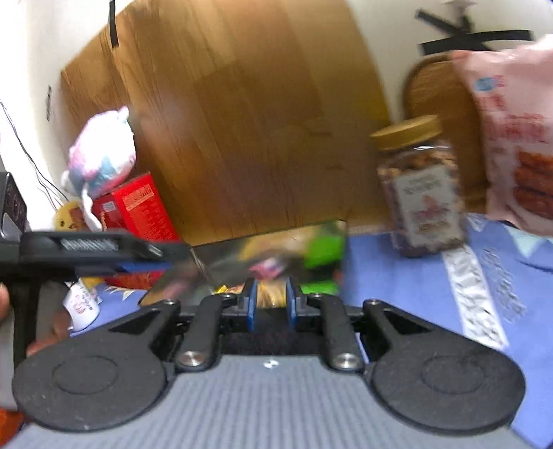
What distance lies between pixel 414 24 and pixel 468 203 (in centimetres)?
26.5

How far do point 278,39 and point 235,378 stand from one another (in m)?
0.371

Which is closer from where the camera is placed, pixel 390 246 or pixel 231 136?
pixel 390 246

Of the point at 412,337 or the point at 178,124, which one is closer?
the point at 412,337

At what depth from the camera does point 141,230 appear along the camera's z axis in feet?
1.309

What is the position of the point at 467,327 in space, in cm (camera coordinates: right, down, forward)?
(16.2, 8.7, 16.4)

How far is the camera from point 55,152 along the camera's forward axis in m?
0.537

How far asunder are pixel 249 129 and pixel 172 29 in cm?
22.1

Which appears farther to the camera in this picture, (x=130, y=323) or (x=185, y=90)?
(x=185, y=90)

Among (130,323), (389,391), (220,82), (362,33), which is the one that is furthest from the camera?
(220,82)

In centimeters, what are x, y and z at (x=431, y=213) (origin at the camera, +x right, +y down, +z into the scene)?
(17.3, -1.1, 25.5)

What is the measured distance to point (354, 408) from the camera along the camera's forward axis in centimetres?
4.1

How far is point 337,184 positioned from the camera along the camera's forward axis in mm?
383

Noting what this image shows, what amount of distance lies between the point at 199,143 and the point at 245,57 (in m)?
0.163

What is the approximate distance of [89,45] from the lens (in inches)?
13.64

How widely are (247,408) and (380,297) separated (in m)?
0.240

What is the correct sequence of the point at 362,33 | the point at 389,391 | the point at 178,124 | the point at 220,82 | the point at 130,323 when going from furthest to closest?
1. the point at 178,124
2. the point at 220,82
3. the point at 362,33
4. the point at 130,323
5. the point at 389,391

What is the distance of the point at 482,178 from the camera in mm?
280

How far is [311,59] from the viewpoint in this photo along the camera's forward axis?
0.966ft

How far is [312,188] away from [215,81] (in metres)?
0.223

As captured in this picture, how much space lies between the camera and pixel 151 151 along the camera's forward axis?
0.440m

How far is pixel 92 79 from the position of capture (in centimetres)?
38.6

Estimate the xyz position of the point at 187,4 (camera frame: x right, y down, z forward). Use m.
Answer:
(-0.134, -0.340, 0.278)
